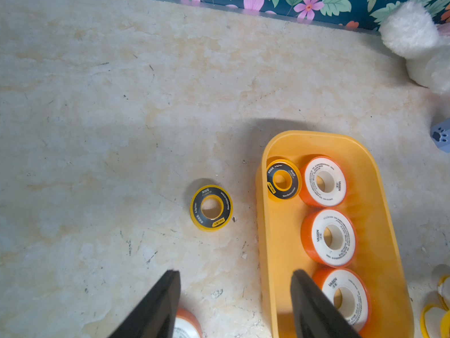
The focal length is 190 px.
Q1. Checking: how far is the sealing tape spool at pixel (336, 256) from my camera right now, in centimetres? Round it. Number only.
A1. 24

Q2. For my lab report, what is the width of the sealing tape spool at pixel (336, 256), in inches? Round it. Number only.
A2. 3

